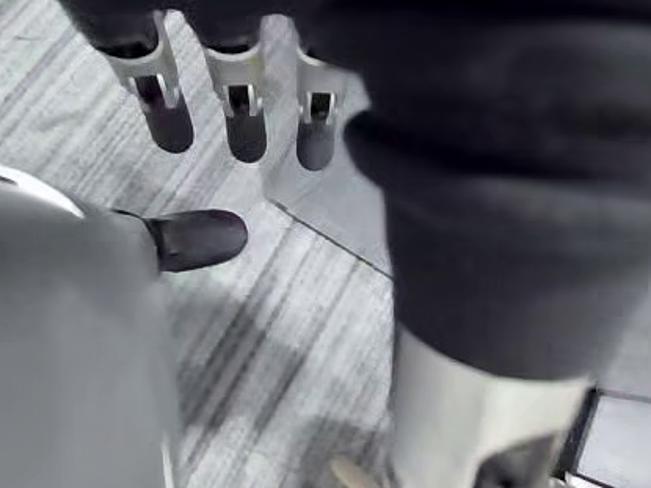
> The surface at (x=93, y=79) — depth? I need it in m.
0.545 metres
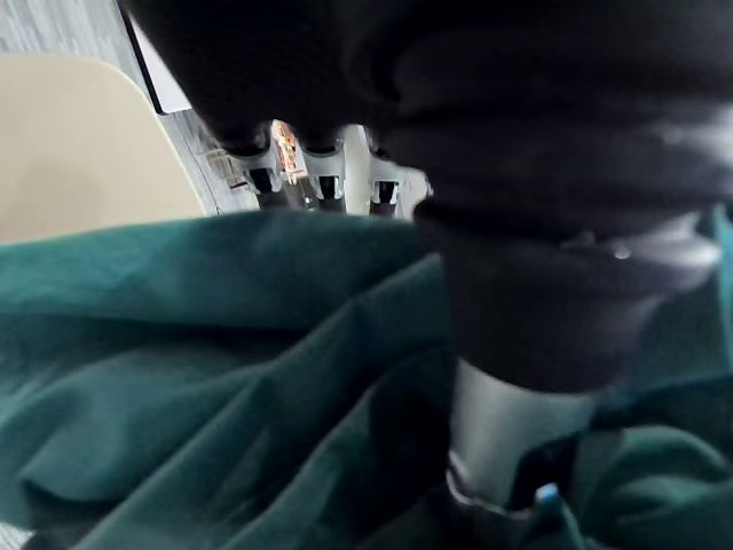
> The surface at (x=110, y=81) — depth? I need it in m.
0.300 metres
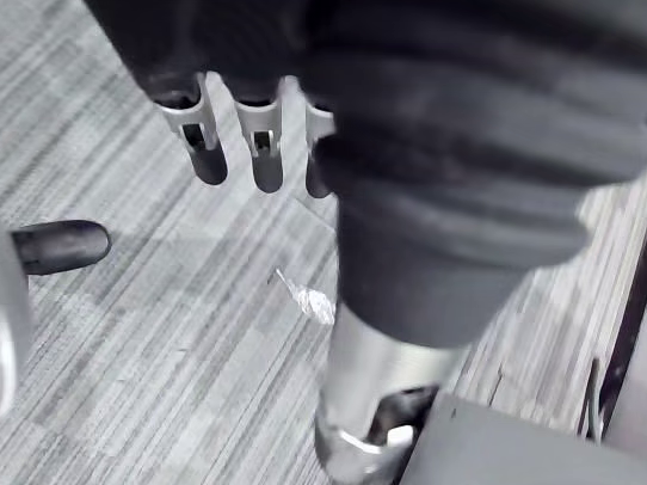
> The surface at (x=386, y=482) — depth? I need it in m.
0.655 metres
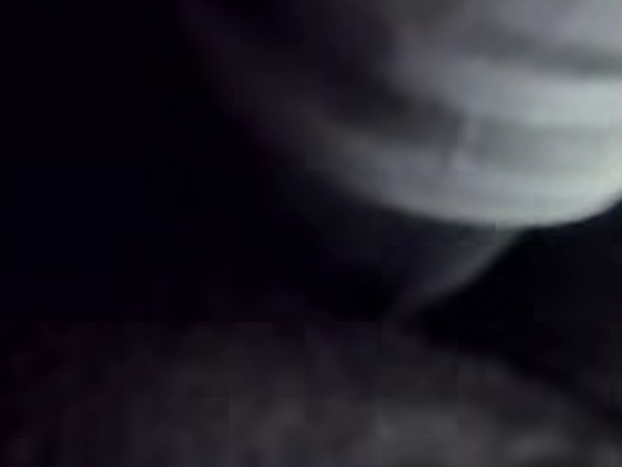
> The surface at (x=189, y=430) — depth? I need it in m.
0.062 metres
